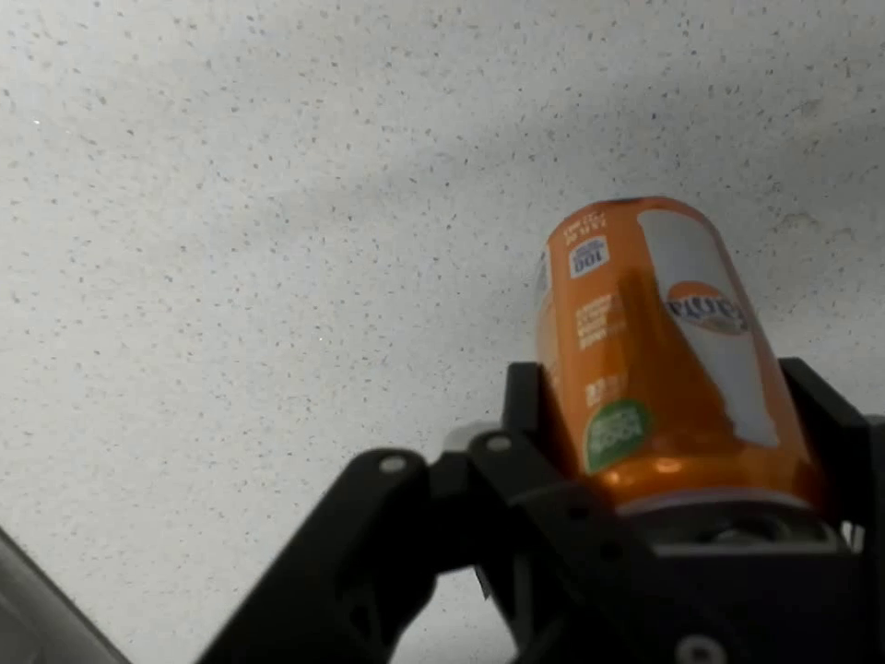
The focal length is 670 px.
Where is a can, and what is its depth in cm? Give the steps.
Pixel: (651, 350)
Endpoints: (551, 406), (761, 331)
Apparent size = √((761 − 551)² + (406 − 331)²) = 223 px
Actual size ≈ 4.9 cm
Depth = focal length × actual size ÷ apparent size = 670 × 4.9 ÷ 223 = 14.7 cm
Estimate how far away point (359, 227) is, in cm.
35.5
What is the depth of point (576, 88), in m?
0.331
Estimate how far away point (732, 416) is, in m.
0.124
